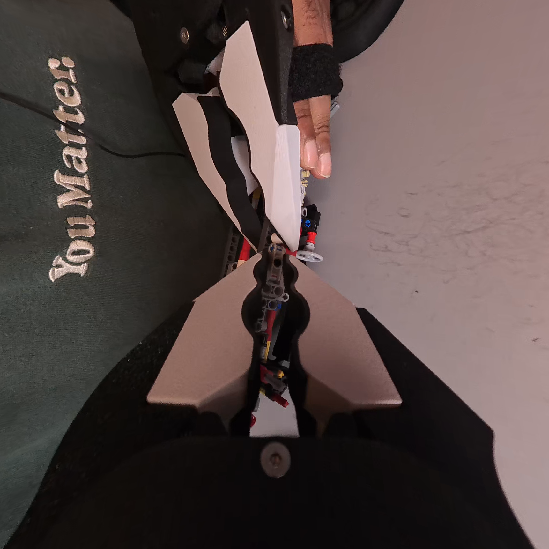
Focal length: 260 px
the point at (518,90) depth (from camera): 143 mm
depth at the point at (121,410): 61 mm
measured distance the point at (370,63) to the point at (82,395): 304 mm
